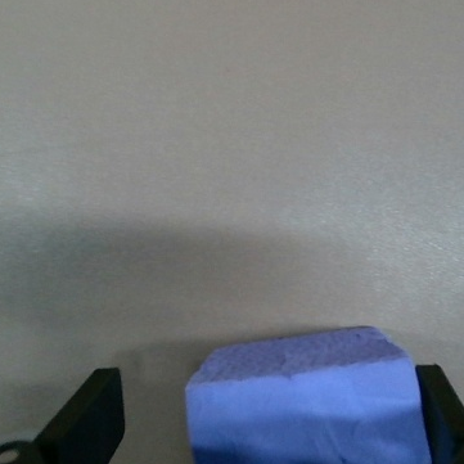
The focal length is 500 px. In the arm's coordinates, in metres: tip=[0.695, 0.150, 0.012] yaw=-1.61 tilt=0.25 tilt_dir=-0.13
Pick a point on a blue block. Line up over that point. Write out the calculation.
Blue block: pixel (312, 415)
Spot straight below the gripper: (269, 373)
Error right in the picture: about 0.012 m
Error up in the picture: about -0.001 m
Picture right, in the arm's axes = (cos(yaw), sin(yaw)) = (cos(-1.61), sin(-1.61)) = (-0.039, -0.999)
Picture up, in the arm's axes = (-sin(yaw), cos(yaw)) = (0.999, -0.039)
Move = error right * picture right + error up * picture up = 0.012 * (-0.039, -0.999) + (-0.001) * (0.999, -0.039) = (-0.001, -0.012) m
New position = tip + move = (0.695, 0.150) + (-0.001, -0.012) = (0.694, 0.138) m
Distance to move = sqrt((-0.001)^2 + (-0.012)^2) = 0.012 m
Lined up before moving (within 0.02 m)? 0.012 < 0.02, so yes
